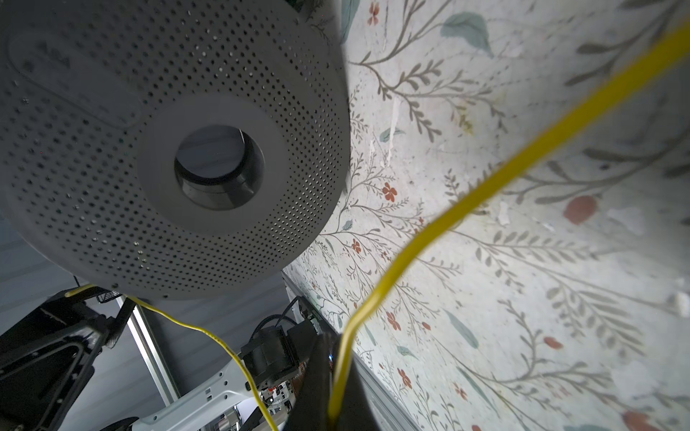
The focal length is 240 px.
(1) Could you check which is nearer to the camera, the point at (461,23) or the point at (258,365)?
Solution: point at (461,23)
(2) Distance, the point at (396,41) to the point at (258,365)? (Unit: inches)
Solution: 18.4
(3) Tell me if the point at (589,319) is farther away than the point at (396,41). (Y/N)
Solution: N
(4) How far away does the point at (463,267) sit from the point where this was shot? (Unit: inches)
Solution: 5.4
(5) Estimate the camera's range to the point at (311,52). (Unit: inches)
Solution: 6.3
